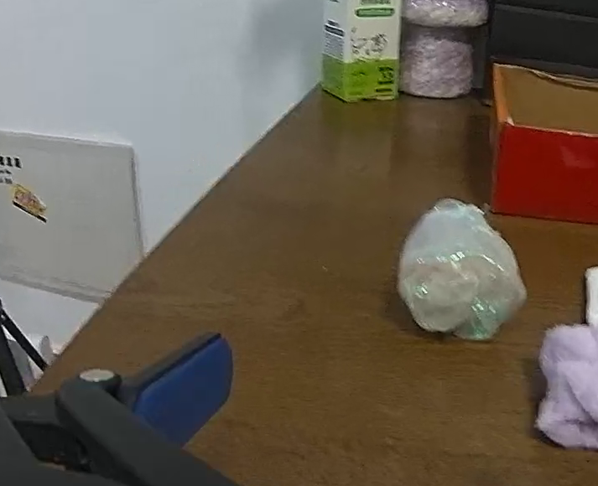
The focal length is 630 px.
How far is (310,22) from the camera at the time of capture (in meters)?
0.874

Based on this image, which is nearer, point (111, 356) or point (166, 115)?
point (111, 356)

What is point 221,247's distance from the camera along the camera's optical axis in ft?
1.350

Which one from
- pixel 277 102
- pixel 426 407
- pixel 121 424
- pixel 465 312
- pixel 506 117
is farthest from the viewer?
pixel 277 102

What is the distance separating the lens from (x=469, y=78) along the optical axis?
754 mm

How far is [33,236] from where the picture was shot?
1.199 meters

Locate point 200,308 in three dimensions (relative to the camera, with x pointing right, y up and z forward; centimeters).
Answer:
(-5.6, -3.7, 34.8)

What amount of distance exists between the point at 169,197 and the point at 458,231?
833mm

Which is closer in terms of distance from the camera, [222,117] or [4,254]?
[222,117]

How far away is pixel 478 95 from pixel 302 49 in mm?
282

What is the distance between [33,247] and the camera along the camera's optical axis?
3.975 ft

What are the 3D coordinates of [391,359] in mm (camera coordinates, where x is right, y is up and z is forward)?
(44, -58, 305)

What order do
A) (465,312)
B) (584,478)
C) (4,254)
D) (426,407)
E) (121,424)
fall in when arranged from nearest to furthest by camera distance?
(121,424) → (584,478) → (426,407) → (465,312) → (4,254)

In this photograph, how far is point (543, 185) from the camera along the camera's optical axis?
42.9cm

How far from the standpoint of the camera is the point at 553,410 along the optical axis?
0.242 metres

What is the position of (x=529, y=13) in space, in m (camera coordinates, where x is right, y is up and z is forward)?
(0.272, 0.277, 0.681)

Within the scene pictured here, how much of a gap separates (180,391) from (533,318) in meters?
0.258

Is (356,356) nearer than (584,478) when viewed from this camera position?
No

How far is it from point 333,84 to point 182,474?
0.712 metres

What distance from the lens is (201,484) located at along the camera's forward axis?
7.2 cm

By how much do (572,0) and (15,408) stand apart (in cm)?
74.3

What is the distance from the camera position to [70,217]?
114.5 cm

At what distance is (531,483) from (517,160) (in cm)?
26.2
